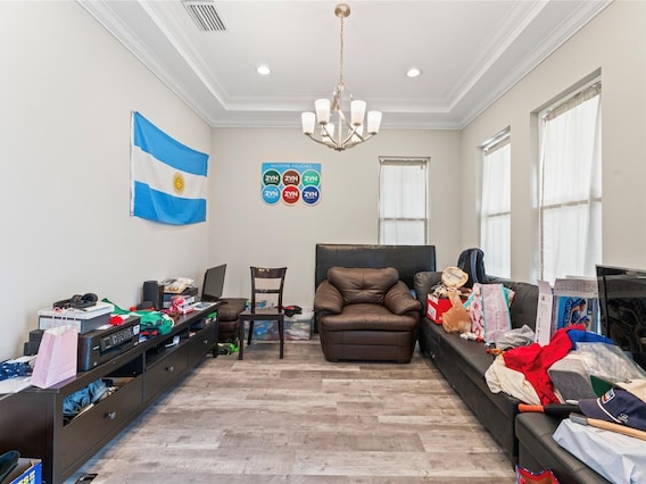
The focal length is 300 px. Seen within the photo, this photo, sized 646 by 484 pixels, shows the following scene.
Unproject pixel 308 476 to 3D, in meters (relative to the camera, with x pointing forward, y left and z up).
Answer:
(1.66, 0.07, -1.30)

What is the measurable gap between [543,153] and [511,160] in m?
0.38

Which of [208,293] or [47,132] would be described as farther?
[208,293]

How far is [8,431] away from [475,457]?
243 centimetres

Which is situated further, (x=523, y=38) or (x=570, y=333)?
(x=523, y=38)

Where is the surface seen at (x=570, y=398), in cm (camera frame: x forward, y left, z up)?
(143, -125, -79)

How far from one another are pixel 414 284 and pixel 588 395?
2414 millimetres

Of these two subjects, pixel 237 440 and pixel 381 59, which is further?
pixel 381 59

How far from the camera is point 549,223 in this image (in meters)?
2.61

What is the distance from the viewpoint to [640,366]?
142cm

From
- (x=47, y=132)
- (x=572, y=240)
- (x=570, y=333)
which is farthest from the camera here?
(x=572, y=240)

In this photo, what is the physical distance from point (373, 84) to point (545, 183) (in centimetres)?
217

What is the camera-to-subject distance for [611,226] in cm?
191

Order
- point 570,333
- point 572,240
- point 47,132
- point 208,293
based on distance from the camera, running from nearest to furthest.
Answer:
point 570,333 < point 47,132 < point 572,240 < point 208,293

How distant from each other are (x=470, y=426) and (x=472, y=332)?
0.82 metres

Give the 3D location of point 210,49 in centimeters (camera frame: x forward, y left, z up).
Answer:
(300, 109, 190)

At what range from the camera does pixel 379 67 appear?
10.4ft

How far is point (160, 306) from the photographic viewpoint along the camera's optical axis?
2.93 metres

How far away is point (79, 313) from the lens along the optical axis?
1.78m

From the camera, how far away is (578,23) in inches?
83.1

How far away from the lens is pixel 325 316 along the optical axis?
3276 millimetres

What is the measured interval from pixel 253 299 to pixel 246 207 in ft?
5.13

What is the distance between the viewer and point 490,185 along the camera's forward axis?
366cm
